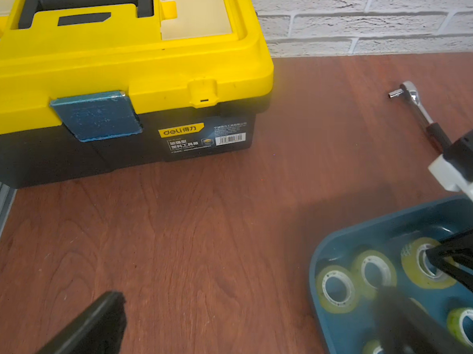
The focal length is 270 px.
Input: Please state the horizontal and vertical adjustment that aligns the gripper's axis with the toolbox at (55,78).
A: 6.8 inches to the right, then 1.2 inches up
B: 6.8 inches to the right, then 1.2 inches down
C: 6.8 inches to the left, then 1.2 inches down
D: 6.8 inches to the left, then 1.2 inches up
Output: D
Input: From where this photo was taken, how far away is the toolbox at (55,78)?
A: 4.8 inches
B: 17.6 inches
C: 9.2 inches
D: 2.5 inches
Output: C
